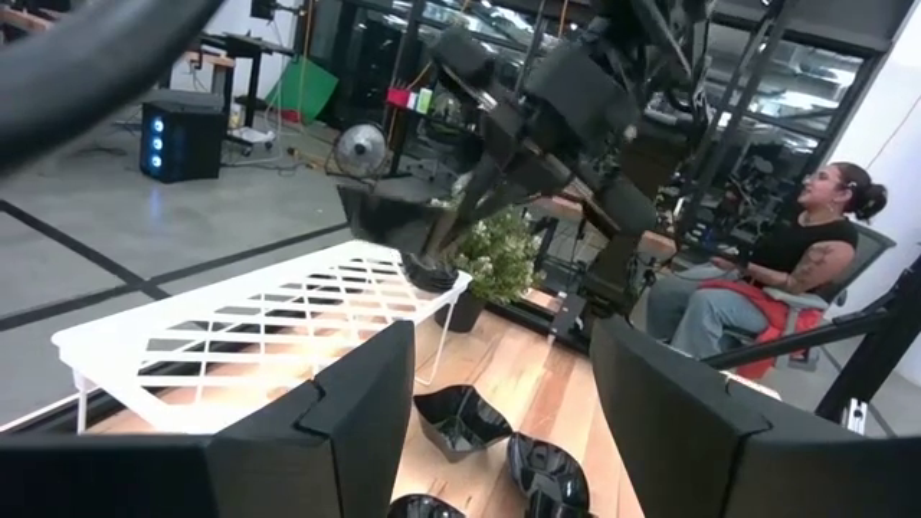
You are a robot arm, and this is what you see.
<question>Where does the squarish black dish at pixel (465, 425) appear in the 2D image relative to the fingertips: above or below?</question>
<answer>Below.</answer>
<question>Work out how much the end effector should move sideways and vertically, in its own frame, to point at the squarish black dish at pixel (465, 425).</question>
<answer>Left: 0.010m; down: 0.275m.</answer>
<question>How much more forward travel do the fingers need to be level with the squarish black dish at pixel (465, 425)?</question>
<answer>0.311m.</answer>
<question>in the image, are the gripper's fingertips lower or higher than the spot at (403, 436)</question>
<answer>Higher.</answer>
